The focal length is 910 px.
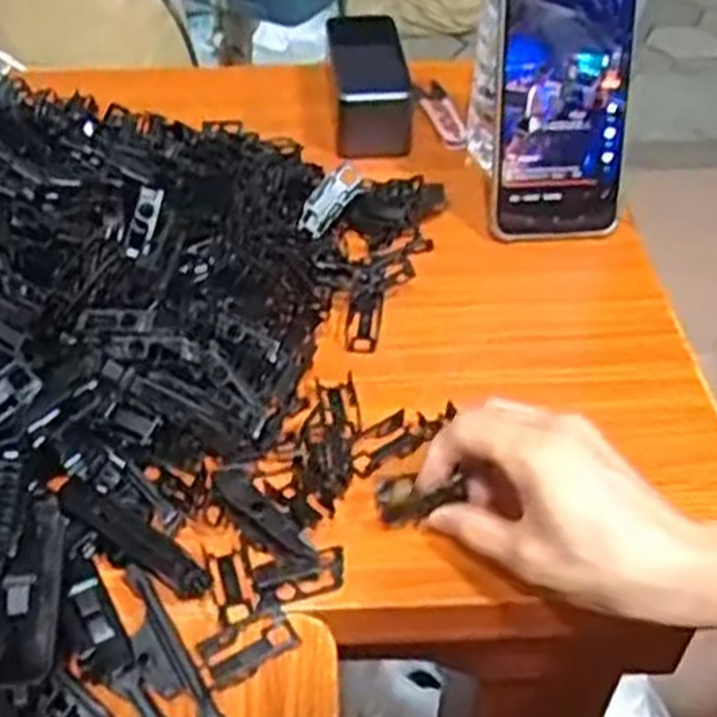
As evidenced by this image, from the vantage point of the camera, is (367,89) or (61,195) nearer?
(61,195)

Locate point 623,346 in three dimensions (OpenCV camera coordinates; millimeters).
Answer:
(146, -7, 508)

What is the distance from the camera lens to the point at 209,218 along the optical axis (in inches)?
19.65

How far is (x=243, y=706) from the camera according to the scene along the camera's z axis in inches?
13.96

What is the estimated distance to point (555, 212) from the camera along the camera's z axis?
0.562 metres

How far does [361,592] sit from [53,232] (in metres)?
0.227

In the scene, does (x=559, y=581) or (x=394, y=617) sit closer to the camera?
(x=559, y=581)

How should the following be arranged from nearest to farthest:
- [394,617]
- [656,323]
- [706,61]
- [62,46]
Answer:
[394,617] → [656,323] → [62,46] → [706,61]

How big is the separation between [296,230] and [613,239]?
195 mm

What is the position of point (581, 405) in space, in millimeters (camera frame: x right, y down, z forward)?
(115, 24, 476)

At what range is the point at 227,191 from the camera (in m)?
0.515

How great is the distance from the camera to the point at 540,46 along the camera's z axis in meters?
0.519

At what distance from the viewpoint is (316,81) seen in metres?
0.696

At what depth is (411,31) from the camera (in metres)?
2.074

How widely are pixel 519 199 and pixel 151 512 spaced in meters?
0.293

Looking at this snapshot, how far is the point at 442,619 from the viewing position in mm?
402

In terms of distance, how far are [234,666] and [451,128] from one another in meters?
0.430

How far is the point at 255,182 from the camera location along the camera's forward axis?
1.758ft

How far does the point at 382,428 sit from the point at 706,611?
0.560 feet

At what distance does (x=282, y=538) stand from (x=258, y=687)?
0.066 m

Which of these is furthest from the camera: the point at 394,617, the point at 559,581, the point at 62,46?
the point at 62,46

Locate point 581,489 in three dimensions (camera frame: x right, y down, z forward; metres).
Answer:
(0.086, 0.050, 0.356)

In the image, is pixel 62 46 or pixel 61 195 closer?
pixel 61 195
